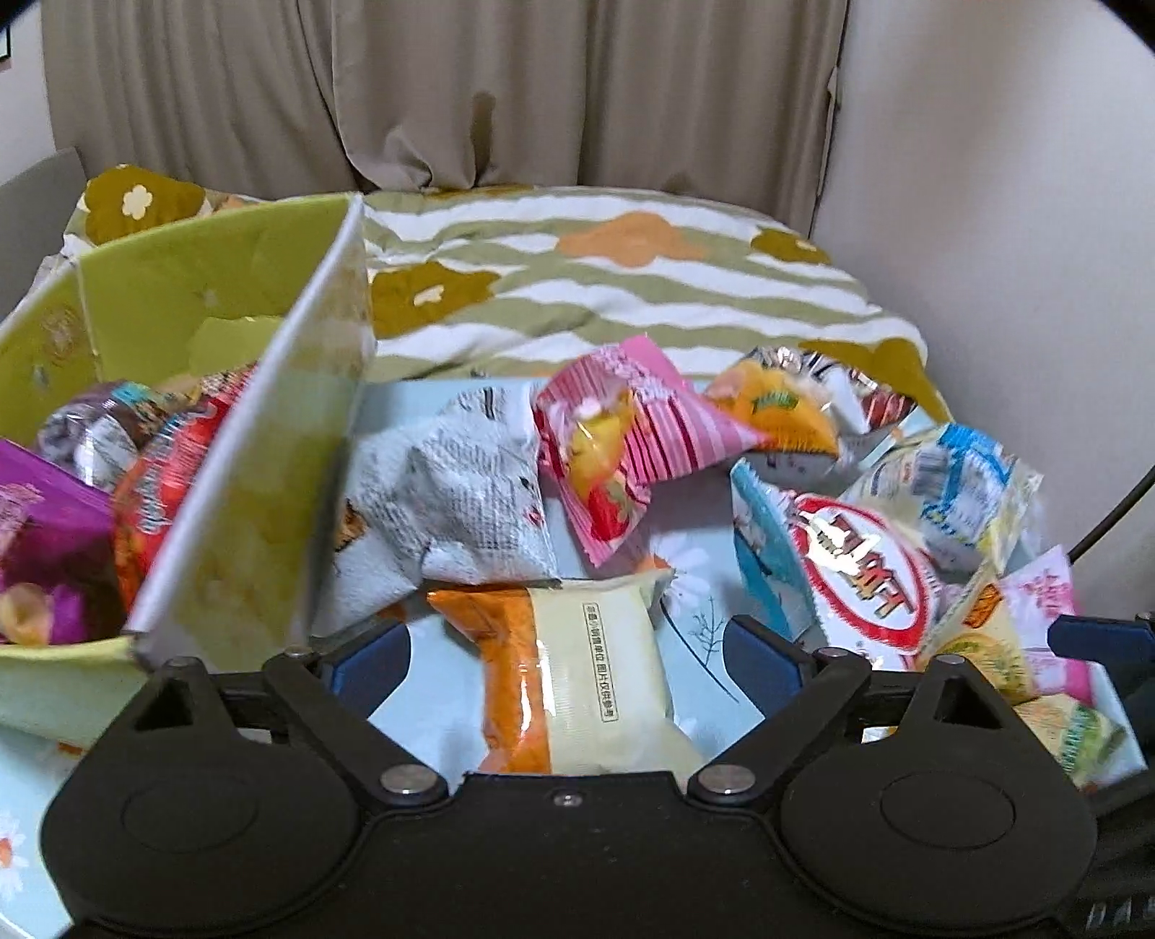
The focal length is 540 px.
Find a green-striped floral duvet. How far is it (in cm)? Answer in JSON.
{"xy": [650, 275], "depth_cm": 82.9}
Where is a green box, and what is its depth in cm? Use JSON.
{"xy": [217, 275], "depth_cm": 29.1}
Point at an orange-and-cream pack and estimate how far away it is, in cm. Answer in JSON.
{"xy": [585, 687], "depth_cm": 16.5}
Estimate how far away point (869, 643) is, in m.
0.162
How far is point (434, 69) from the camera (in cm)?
90.3
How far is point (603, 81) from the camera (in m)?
1.034
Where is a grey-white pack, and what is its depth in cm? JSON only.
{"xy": [448, 492], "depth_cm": 20.4}
